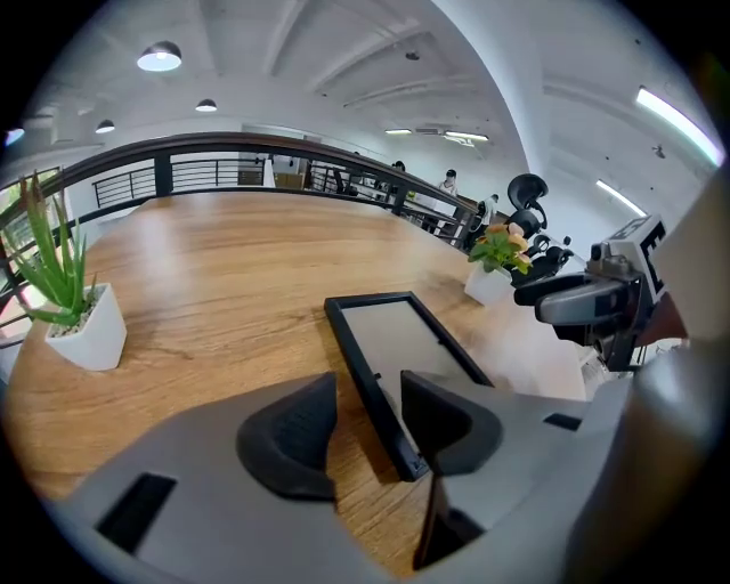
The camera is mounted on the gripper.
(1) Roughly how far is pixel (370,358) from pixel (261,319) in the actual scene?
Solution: Estimated: 9.7 centimetres.
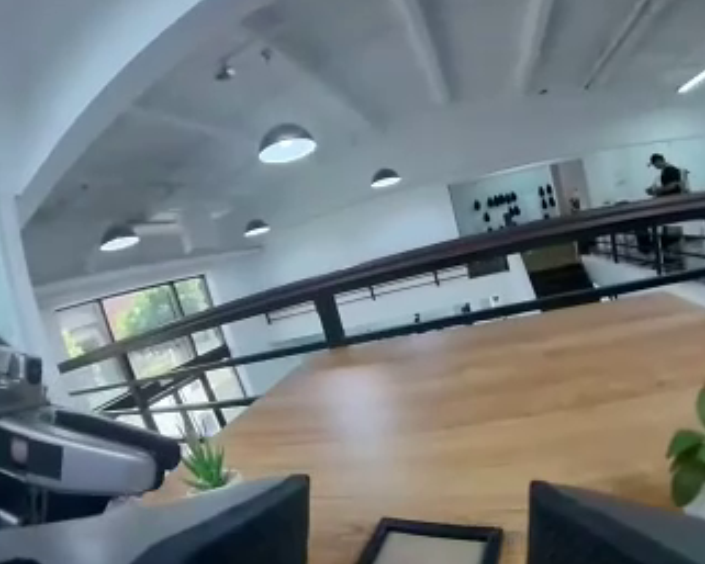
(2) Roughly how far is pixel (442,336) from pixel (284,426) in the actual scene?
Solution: Estimated: 43.9 centimetres.
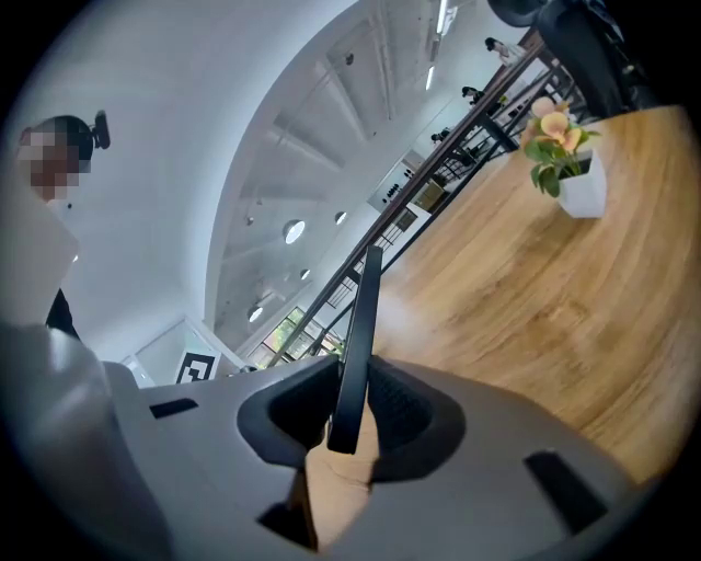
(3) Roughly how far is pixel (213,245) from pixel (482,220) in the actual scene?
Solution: Estimated: 196.7 centimetres.
